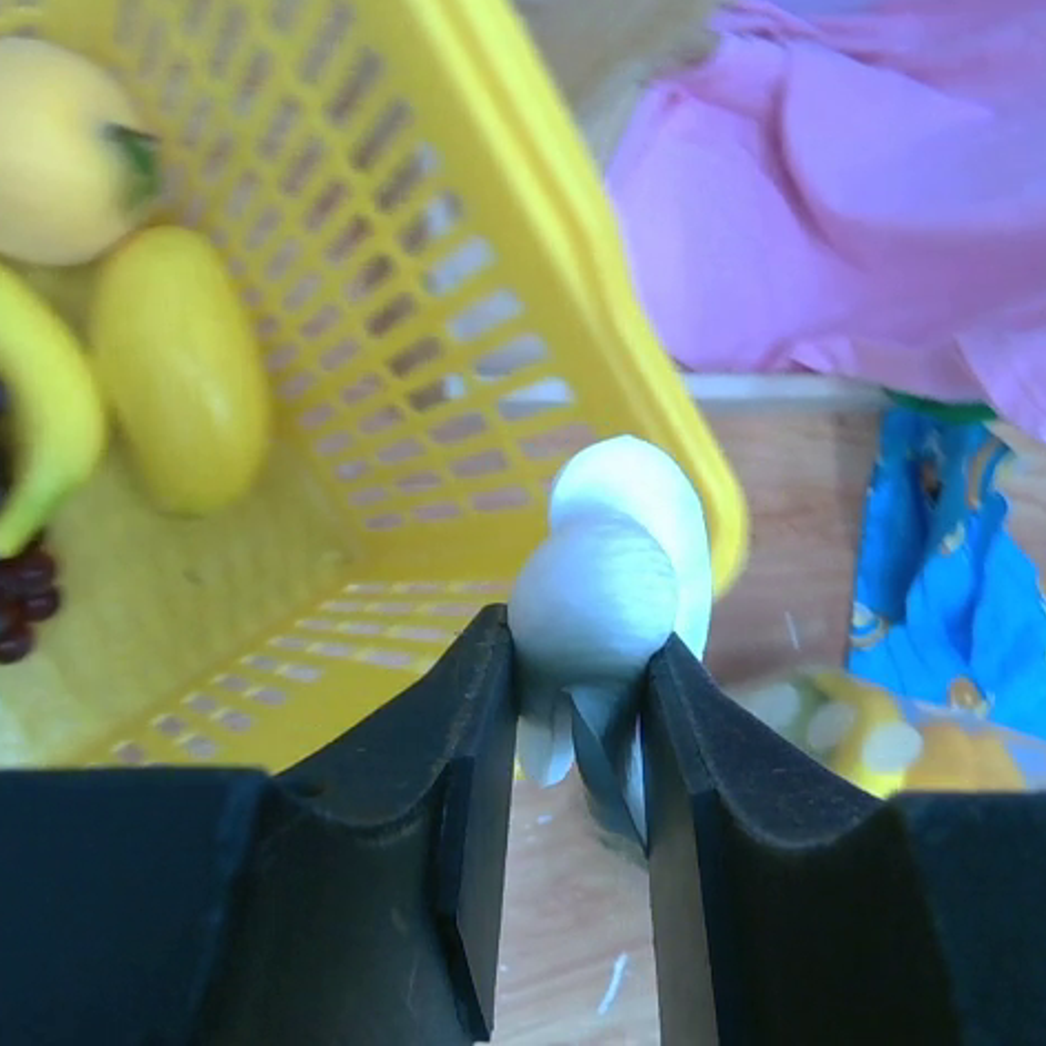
Q: What would a ruler say the yellow oval fruit at (178, 364) is, lengthwise? Say it as you would aloud.
A: One hundred ten millimetres.
Q: the yellow oval fruit at (178, 364) how wide
Say it as you would aloud.
A: Sixty-three millimetres.
Q: Which is farther out, the yellow basket or the yellow oval fruit at (178, 364)?
A: The yellow oval fruit.
